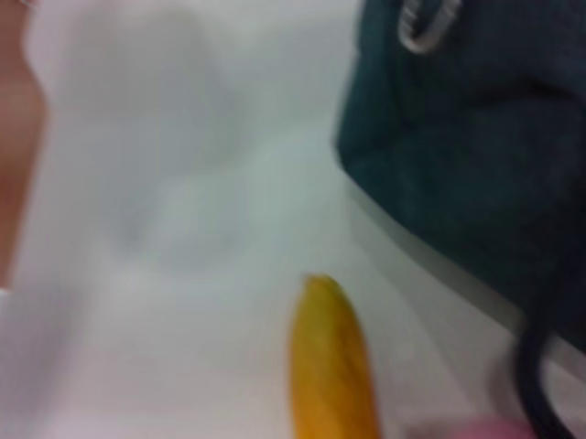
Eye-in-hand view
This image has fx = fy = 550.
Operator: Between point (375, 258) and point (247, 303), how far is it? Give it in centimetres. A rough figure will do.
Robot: Somewhere around 8 centimeters.
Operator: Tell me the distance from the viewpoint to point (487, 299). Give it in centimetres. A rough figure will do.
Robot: Maybe 31 centimeters.
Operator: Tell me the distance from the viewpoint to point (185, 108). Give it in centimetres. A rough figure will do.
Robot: 34 centimeters, roughly.
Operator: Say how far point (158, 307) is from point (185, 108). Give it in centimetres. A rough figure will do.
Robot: Roughly 12 centimeters.
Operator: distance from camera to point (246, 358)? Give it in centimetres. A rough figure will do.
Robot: It's 29 centimeters away.
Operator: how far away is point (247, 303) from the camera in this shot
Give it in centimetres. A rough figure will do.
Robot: Estimated at 30 centimeters.
